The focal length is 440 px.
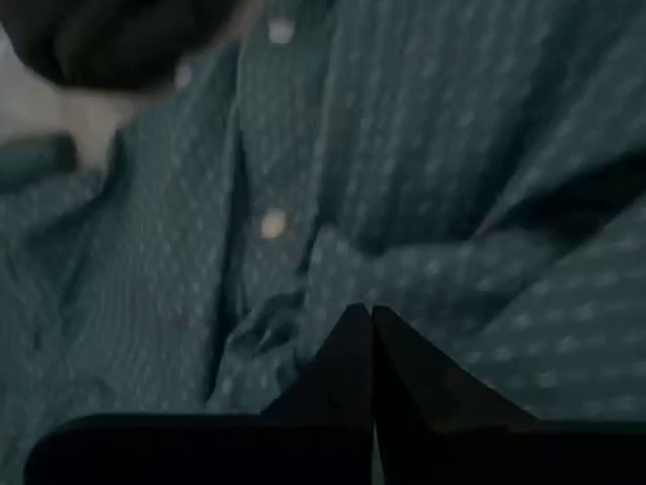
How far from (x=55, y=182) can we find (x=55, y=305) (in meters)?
0.077

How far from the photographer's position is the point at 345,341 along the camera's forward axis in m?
0.081

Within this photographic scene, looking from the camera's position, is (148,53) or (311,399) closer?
(311,399)

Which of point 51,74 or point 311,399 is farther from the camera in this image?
point 51,74

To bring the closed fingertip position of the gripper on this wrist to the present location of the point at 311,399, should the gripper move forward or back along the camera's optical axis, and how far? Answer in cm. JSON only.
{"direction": "back", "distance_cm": 4.8}

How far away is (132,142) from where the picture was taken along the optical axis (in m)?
0.250

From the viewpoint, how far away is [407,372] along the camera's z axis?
70 millimetres

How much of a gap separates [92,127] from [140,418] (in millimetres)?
309

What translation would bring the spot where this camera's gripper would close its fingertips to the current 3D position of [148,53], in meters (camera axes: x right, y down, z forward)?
(-0.108, -0.124, 0.133)

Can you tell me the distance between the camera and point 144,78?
0.843 ft

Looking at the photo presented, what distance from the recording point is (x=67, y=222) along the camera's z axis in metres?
0.266

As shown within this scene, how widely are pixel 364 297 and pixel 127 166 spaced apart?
17.9 centimetres

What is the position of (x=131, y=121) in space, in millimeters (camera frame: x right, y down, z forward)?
(-111, -69, 251)

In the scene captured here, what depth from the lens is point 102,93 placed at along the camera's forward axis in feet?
0.950

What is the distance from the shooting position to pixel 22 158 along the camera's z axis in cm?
29.0

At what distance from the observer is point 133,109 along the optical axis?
0.892 ft

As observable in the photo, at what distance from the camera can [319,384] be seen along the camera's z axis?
65 mm

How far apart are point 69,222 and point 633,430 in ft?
0.965

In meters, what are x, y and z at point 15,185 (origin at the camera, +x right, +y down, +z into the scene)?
(-0.205, -0.038, 0.290)

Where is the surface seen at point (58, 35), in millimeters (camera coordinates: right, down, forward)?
(-140, -110, 231)

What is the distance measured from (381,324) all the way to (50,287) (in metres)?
0.257

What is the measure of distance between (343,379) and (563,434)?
0.037 metres

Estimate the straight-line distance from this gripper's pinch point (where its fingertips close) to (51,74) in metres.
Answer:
0.240
